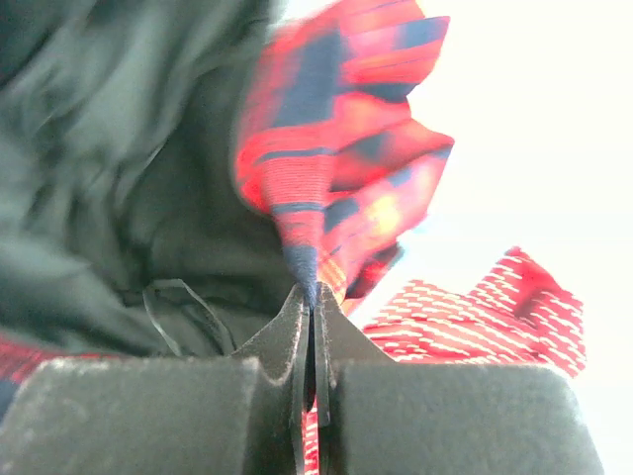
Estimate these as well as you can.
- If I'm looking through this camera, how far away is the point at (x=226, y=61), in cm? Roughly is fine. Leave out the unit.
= 24
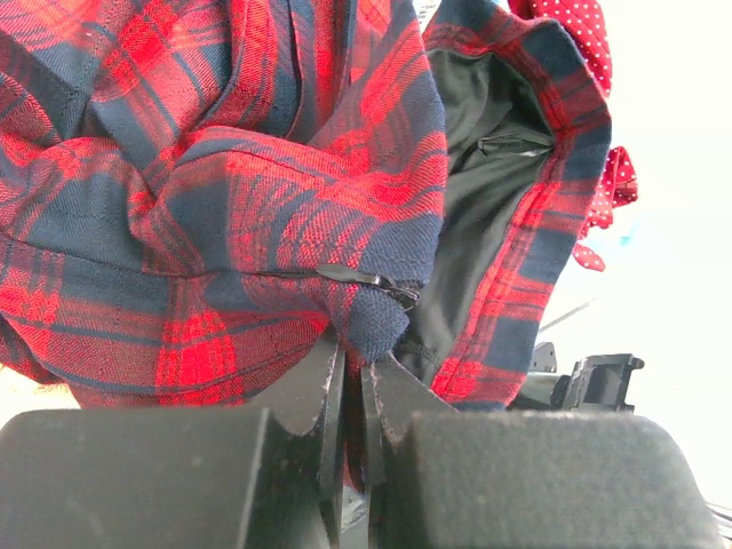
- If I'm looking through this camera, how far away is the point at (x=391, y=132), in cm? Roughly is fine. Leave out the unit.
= 15
